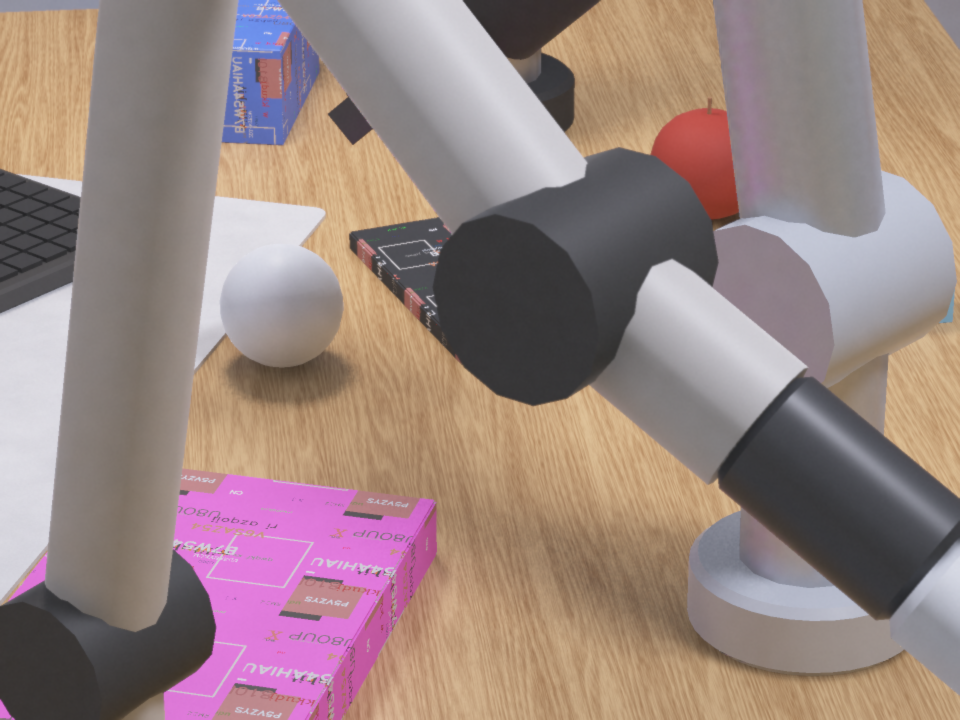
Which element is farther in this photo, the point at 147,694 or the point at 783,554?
the point at 783,554

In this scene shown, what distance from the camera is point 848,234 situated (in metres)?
1.36

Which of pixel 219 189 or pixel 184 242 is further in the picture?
pixel 219 189

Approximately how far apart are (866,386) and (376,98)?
0.50m

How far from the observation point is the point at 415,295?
1776mm

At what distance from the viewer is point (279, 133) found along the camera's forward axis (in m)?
2.00

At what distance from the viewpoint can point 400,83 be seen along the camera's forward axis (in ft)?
3.08

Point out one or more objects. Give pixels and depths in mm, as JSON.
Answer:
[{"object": "ball", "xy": [281, 305], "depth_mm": 1676}]

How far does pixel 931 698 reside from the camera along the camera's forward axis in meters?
1.41

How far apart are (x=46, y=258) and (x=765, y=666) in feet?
1.86

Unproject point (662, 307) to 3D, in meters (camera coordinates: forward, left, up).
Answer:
(0.912, -0.053, 0.015)

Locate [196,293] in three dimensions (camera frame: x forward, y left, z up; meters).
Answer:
(1.089, 0.098, 0.023)

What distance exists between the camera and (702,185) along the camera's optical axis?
73.42 inches

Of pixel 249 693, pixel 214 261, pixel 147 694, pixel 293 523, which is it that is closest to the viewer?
pixel 147 694

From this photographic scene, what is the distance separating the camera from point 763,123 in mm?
1350

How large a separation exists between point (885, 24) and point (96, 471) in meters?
1.21

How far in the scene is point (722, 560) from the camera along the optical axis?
145.2cm

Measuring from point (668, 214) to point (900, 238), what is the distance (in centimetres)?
46.7
